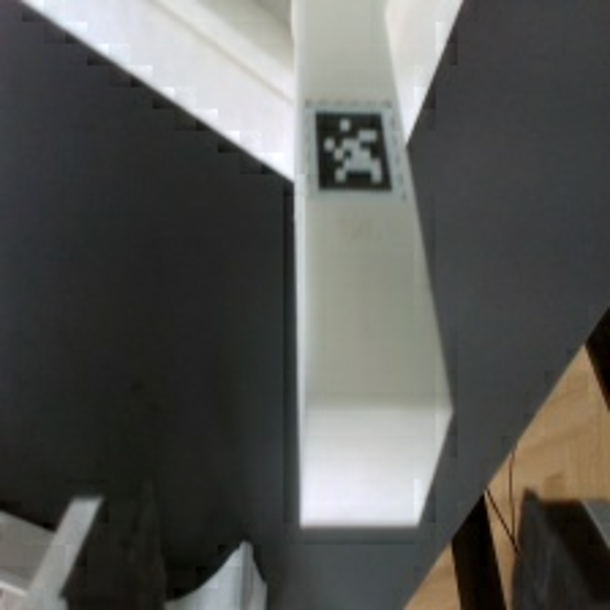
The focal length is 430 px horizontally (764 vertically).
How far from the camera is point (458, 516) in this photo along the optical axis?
355 millimetres

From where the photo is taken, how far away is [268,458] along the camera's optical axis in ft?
1.073

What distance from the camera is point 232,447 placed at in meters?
0.322

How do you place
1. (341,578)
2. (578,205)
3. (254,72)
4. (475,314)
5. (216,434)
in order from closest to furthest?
(254,72) < (578,205) < (475,314) < (216,434) < (341,578)

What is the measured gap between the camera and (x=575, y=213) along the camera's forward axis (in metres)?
0.244

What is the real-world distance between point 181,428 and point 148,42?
0.588 ft

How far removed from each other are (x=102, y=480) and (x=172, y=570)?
84 millimetres

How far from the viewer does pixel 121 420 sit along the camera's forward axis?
1.019ft

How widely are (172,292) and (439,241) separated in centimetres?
16.2

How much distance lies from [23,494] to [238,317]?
21.4 cm

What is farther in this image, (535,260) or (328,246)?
(535,260)

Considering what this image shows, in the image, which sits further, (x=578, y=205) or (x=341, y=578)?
(x=341, y=578)

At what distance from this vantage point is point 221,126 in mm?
191

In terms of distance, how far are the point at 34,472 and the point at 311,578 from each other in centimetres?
23.3

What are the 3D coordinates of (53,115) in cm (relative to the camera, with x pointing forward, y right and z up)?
(22.0, -13.1, 5.3)

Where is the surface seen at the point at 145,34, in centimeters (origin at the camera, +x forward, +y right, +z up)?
(17.5, -6.6, 6.1)

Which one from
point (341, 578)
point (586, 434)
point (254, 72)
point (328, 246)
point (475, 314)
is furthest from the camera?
point (586, 434)

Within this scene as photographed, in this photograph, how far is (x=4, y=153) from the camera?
229mm

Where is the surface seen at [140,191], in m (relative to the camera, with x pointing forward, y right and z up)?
(0.238, -0.093, 0.034)

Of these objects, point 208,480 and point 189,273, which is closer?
point 189,273

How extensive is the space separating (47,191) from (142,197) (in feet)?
0.170

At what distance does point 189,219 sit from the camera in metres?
0.244

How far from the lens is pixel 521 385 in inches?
11.70
